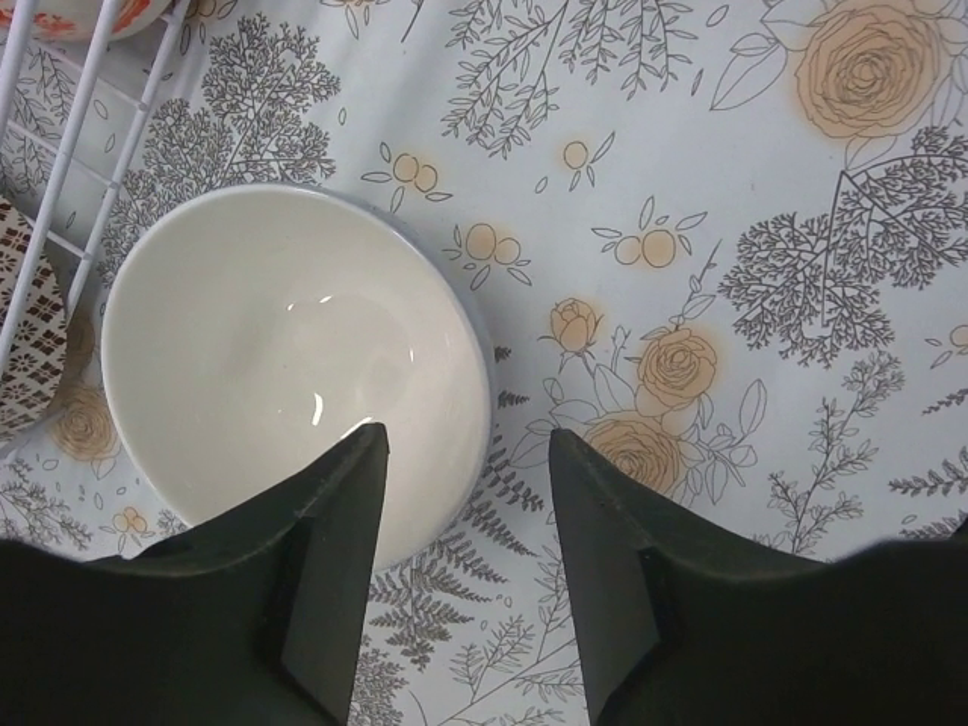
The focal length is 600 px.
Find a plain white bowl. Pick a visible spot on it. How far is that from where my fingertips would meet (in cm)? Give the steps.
Where the fingertips would meet: pixel (466, 440), depth ≈ 14.9 cm
Plain white bowl: pixel (277, 321), depth ≈ 23.0 cm
Forward = object depth - fingertip depth = 23.0 - 14.9 = 8.1 cm
Right of the fingertips ≈ -7.4 cm
Down from the fingertips ≈ -3.6 cm
Distance = √(forward² + right² + down²) = √(8.1² + (-7.4)² + (-3.6)²) = 11.5 cm
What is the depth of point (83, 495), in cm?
27.5
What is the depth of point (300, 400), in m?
0.240
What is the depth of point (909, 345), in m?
0.196
